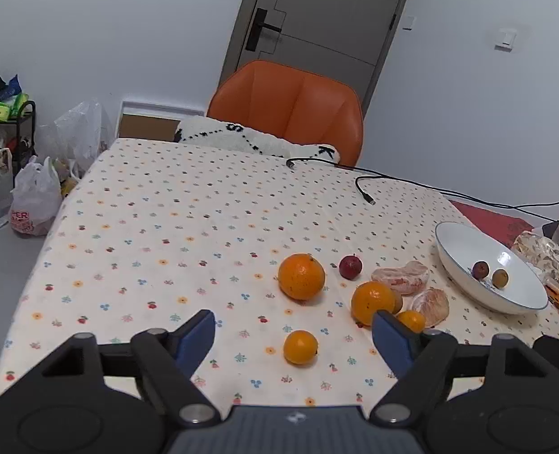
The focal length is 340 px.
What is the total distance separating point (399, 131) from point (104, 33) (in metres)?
1.61

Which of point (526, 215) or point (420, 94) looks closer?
point (526, 215)

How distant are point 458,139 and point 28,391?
149.3 cm

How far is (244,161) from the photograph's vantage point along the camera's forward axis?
0.56m

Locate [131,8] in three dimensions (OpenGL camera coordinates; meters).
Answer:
(-0.749, 1.088, -1.279)

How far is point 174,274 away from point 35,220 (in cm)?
130.4

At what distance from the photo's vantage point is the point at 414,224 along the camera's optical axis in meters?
0.53

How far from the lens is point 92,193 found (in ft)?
1.15

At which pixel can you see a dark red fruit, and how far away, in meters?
(350, 267), 0.341 meters

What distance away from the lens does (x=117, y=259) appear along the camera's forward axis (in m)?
0.27

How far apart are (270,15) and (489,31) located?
1071mm

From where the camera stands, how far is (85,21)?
1230mm

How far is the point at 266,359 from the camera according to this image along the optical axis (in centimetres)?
23.0

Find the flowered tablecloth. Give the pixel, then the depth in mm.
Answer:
(155, 223), 336 mm

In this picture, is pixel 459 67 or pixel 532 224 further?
pixel 459 67

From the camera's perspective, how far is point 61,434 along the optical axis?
44 mm

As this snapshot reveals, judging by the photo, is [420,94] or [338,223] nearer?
[338,223]

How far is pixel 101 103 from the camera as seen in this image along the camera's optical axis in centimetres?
137.3

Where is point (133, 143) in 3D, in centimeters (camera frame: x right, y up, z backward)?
(-24.6, 14.0, -51.1)

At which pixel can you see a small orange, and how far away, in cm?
(300, 346), 22.8 cm
